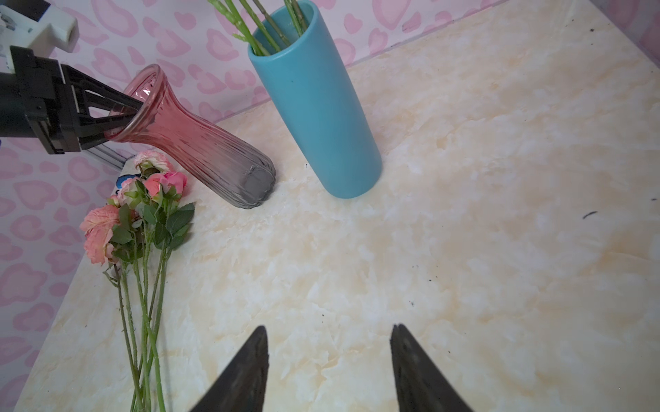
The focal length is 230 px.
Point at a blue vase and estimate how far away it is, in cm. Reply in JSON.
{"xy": [303, 75], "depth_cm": 19.4}
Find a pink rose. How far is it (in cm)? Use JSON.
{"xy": [150, 158], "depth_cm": 53.2}
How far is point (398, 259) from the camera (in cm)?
29.4
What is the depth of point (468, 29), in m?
0.405
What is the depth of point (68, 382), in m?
0.428
